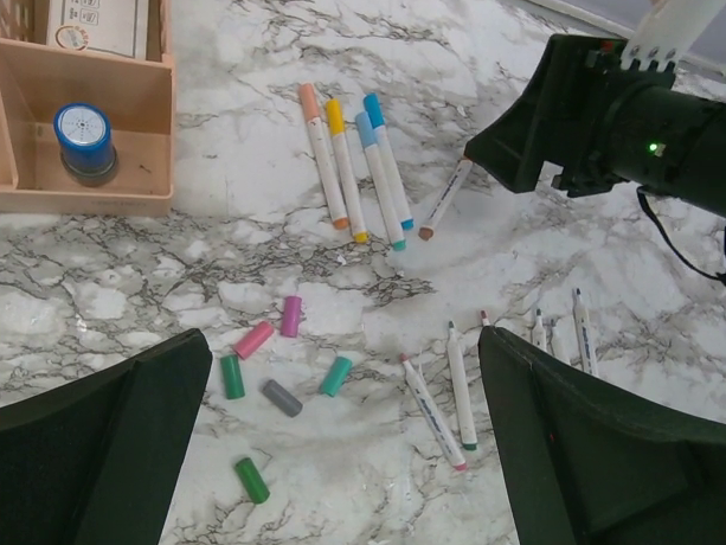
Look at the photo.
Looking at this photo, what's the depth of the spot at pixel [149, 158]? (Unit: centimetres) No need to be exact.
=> 33 centimetres.
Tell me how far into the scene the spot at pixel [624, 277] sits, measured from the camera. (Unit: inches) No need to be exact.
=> 20 inches.
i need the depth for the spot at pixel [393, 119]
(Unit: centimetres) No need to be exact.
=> 43 centimetres.
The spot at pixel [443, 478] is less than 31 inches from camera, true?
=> Yes.
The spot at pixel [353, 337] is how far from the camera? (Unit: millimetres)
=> 374 millimetres.
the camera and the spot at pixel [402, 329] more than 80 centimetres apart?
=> No.
